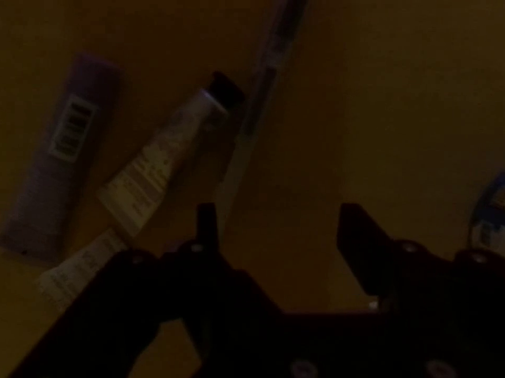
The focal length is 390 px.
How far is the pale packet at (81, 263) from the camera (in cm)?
19.3
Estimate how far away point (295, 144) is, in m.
0.18
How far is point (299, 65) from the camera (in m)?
0.17
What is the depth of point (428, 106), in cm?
17.9
